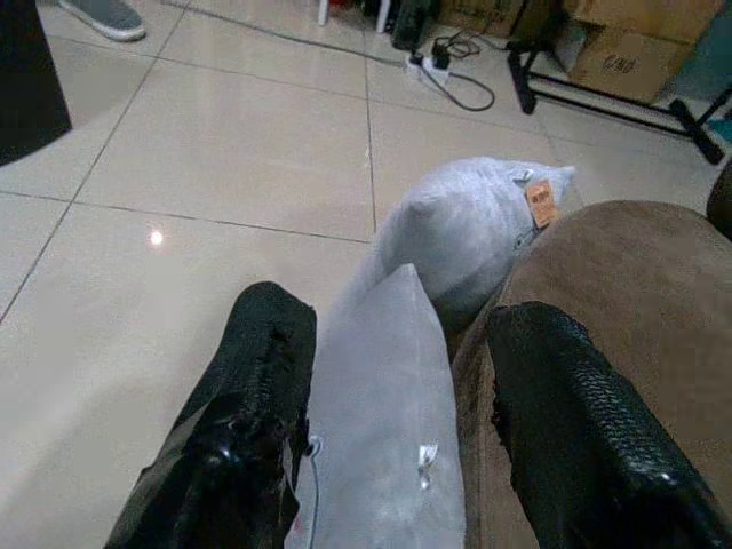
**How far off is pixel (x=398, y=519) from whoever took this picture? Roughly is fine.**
10 inches

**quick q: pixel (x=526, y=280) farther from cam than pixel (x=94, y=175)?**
No

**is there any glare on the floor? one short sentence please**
yes, there's a small bright spot of light reflecting off the shiny tiles on the left.

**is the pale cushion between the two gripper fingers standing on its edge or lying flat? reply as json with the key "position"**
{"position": "standing on its edge"}

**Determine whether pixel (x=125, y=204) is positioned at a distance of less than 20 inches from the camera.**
No

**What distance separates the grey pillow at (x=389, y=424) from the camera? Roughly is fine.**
11 inches

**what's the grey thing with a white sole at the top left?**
a shoe

